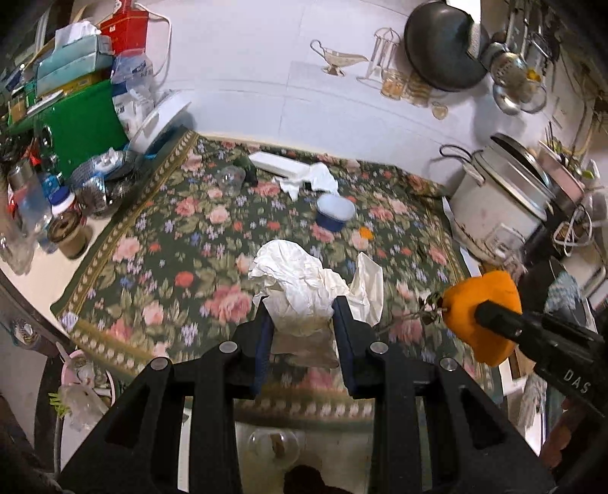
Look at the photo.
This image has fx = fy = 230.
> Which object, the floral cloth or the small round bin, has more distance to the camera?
the small round bin
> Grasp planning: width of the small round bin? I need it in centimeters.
~6.1 centimeters
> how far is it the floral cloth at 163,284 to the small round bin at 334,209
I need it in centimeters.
~30.5 centimeters
